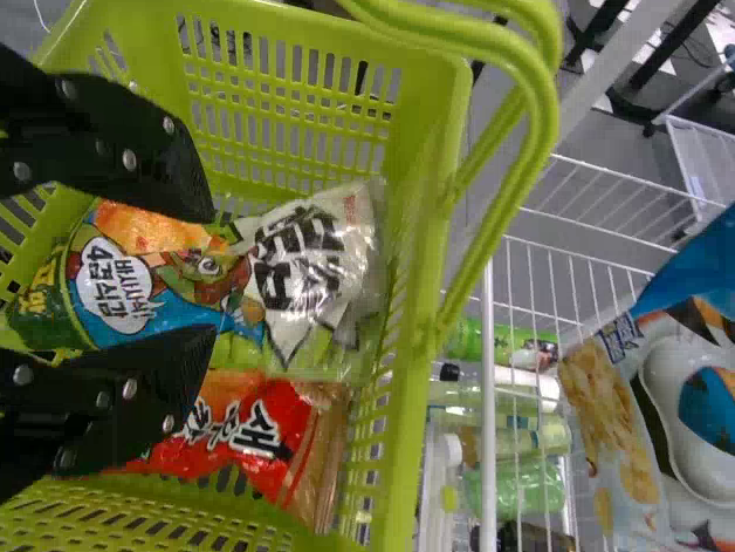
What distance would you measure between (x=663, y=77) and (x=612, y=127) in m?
0.424

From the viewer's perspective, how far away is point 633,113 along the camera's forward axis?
1846 millimetres

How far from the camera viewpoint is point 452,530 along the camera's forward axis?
0.587m

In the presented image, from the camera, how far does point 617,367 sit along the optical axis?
35.5 centimetres

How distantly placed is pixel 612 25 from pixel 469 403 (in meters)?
2.093

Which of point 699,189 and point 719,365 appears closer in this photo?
point 719,365

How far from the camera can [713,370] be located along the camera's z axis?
0.975 feet

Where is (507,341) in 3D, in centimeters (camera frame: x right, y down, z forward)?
(20.3, 9.5, 66.6)

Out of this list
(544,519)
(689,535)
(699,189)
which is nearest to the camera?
(689,535)

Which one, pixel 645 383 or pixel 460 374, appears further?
pixel 460 374

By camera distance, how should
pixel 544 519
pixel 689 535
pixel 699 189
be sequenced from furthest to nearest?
pixel 699 189 → pixel 544 519 → pixel 689 535

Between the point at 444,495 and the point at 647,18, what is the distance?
0.542 metres

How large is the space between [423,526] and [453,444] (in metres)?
0.106

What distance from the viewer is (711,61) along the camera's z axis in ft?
6.934

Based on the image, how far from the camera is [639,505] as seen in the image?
0.319m

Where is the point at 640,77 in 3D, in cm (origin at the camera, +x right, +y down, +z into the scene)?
(115.2, -83.7, 190.0)

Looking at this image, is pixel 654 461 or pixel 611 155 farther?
pixel 611 155

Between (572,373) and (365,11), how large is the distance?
0.369 meters

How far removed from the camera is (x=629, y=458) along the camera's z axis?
333mm

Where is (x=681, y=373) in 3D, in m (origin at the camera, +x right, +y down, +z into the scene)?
(0.216, 0.067, 0.311)

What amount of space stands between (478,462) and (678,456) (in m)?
0.325

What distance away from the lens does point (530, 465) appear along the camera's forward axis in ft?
1.965

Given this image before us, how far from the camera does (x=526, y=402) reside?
61.2 centimetres
